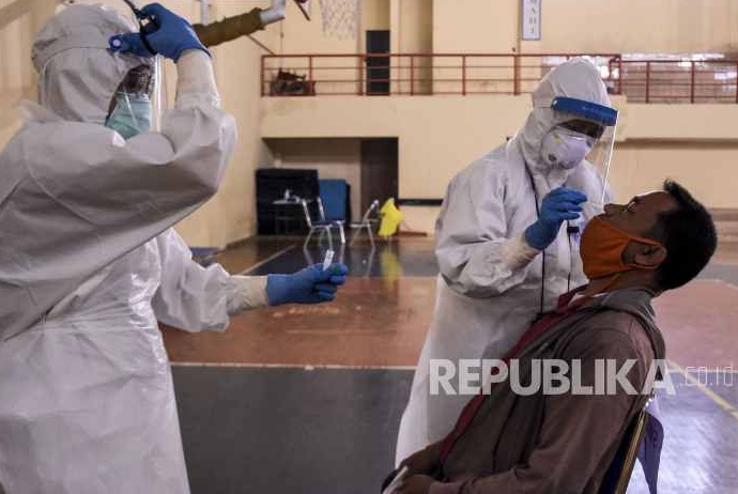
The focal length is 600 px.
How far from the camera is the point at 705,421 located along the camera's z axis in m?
3.07

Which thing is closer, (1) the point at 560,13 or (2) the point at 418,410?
(2) the point at 418,410

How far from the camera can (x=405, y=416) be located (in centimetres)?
206

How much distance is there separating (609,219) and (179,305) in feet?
3.47

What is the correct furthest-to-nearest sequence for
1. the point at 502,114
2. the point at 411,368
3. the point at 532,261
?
1. the point at 502,114
2. the point at 411,368
3. the point at 532,261

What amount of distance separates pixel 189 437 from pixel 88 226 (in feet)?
6.71

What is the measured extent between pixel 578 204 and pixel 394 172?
11486mm

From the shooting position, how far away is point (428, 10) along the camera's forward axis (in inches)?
500

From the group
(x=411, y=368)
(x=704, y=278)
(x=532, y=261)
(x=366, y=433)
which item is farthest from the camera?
(x=704, y=278)

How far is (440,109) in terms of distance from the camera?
11.4 metres

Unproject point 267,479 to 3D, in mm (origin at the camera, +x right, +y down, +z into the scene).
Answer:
(-416, 958, 2499)

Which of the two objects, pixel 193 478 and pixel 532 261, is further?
pixel 193 478

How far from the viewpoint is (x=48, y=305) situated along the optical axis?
114cm

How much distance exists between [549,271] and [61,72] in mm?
1313

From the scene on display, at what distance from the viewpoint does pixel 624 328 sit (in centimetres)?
114

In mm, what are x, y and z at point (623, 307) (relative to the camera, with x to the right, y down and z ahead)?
(502, 119, 1189)

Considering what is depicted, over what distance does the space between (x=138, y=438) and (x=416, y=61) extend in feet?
41.4

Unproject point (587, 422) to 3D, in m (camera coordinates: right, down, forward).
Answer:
(0.39, 0.32, 1.08)

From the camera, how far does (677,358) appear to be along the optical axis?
413 centimetres

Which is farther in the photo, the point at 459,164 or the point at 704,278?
the point at 459,164

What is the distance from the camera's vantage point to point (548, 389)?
3.97ft

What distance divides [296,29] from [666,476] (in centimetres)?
1185

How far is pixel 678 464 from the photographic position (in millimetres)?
2624
